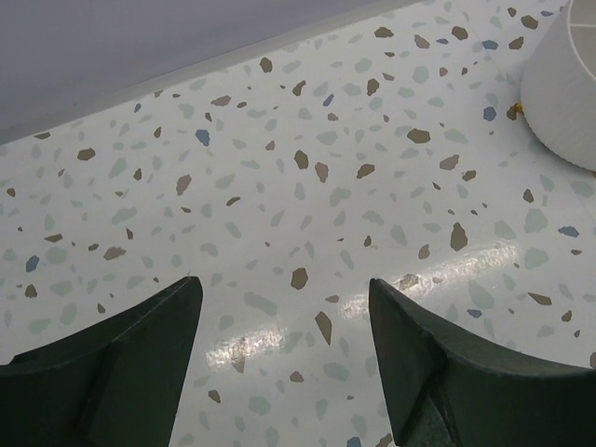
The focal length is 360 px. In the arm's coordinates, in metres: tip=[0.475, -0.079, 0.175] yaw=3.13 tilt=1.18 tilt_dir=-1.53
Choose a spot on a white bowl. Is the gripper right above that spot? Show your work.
White bowl: pixel (560, 79)
Going straight down, the gripper lands at: (315, 319)
Offset right in the picture ≈ 0.189 m
Offset up in the picture ≈ 0.162 m
Picture right, in the arm's axes = (cos(yaw), sin(yaw)) = (cos(3.13), sin(3.13)) = (-1.000, 0.012)
Picture up, in the arm's axes = (-sin(yaw), cos(yaw)) = (-0.012, -1.000)
Move = offset right × picture right + offset up × picture up = 0.189 × (-1.000, 0.012) + 0.162 × (-0.012, -1.000) = (-0.191, -0.160) m
New position = tip + move = (0.475, -0.079) + (-0.191, -0.160) = (0.284, -0.239) m
Length of the move = √((-0.191)² + (-0.160)²) = 0.249 m
Lined up (within 0.02 m)? 0.249 ≥ 0.02, so no
